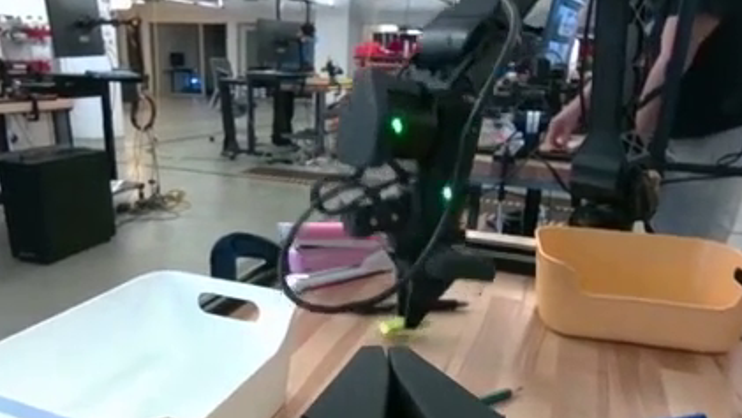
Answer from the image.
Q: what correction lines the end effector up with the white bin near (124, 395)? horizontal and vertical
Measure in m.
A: left: 0.180 m, down: 0.182 m
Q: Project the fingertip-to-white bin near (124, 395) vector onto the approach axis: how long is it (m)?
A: around 0.286 m
